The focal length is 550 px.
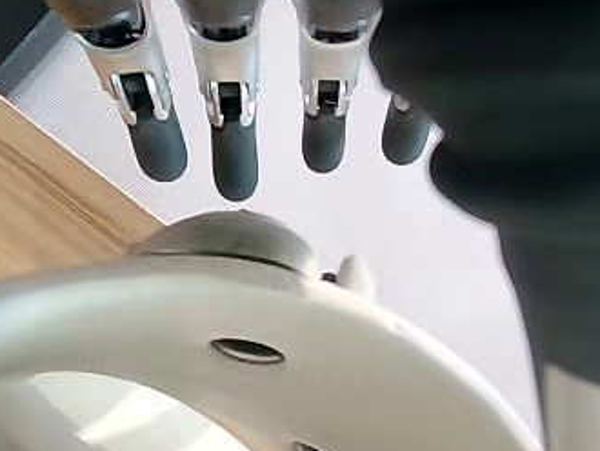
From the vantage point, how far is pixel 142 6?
0.102 m

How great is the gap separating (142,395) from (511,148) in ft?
0.491

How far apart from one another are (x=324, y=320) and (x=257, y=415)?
0.037 m

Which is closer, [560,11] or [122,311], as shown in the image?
[560,11]

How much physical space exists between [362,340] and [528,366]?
19.0 centimetres

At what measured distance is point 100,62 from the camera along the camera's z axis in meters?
0.118

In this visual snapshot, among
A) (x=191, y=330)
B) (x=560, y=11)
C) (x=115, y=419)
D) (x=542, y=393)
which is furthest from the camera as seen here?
(x=115, y=419)

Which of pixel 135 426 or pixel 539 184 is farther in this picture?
pixel 135 426

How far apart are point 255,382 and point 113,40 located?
0.239 feet

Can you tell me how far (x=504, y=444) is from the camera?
0.084 metres

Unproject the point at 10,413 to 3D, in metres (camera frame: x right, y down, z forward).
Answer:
(-0.065, 0.042, 0.120)

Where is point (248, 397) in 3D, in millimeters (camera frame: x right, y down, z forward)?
(-10, 35, 109)

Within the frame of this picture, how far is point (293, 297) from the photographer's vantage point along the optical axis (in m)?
0.089

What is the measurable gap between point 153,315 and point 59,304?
1.5 centimetres

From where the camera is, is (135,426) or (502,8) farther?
(135,426)

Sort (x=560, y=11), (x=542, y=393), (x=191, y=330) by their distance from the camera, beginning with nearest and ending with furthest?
(x=560, y=11)
(x=542, y=393)
(x=191, y=330)

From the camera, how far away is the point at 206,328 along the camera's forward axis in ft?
0.313

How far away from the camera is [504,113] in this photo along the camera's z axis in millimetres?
56

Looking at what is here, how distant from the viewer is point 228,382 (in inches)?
4.19

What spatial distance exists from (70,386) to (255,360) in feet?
0.258

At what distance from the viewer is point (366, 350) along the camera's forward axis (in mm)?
91

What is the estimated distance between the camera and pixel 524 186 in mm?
58

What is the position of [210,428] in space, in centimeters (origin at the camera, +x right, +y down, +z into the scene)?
(-2.7, 6.0, 15.9)
